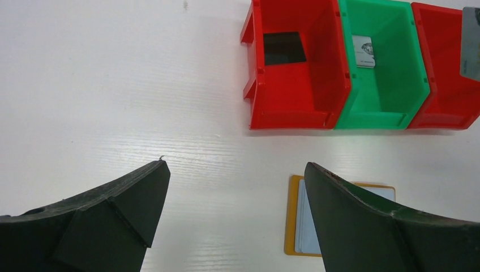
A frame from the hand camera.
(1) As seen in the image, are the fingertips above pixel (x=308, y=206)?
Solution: Yes.
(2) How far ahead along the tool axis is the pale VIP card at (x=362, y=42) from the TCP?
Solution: I'd say 30.2 cm.
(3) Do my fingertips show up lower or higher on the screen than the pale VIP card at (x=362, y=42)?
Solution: In the image, the fingertips appear lower than the pale VIP card at (x=362, y=42).
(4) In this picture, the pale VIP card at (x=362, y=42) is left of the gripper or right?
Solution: That's right.
